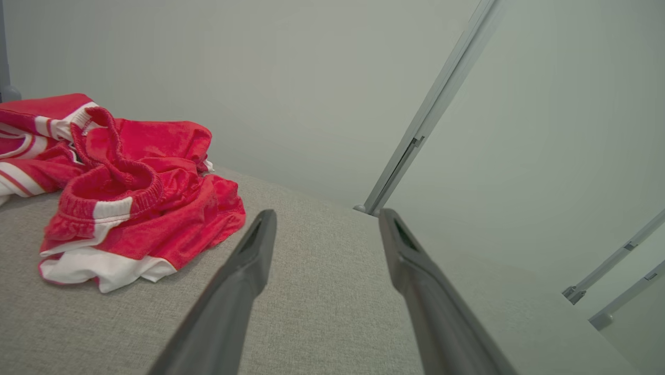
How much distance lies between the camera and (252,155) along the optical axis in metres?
0.720

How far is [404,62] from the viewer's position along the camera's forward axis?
2.091 ft

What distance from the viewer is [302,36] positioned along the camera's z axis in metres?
0.599

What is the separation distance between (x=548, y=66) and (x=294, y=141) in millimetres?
693

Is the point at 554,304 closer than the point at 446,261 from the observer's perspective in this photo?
No

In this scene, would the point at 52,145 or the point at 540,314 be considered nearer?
the point at 52,145

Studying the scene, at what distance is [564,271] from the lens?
1.017m

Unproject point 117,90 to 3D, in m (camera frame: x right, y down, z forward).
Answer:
(-0.518, -0.233, 0.618)

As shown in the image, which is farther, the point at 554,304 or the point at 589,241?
the point at 589,241

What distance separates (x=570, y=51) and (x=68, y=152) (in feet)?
3.307

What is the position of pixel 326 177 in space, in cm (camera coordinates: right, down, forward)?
(-1.8, -2.8, 76.7)

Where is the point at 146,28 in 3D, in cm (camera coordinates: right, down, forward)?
(-40.9, -34.9, 56.6)

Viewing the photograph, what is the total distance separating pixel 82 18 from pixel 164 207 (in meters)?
0.627

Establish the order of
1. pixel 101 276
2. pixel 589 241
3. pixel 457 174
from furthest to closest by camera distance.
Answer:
1. pixel 589 241
2. pixel 457 174
3. pixel 101 276

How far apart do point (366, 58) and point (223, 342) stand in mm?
674

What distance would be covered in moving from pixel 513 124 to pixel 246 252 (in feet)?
2.848

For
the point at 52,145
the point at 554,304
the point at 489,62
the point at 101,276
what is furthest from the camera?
the point at 489,62

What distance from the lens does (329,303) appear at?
265 millimetres

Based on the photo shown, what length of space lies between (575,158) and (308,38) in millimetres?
876

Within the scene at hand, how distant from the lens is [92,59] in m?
0.582

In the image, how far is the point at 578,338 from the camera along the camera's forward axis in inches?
16.52

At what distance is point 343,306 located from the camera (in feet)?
0.880

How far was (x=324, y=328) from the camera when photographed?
23.7 centimetres
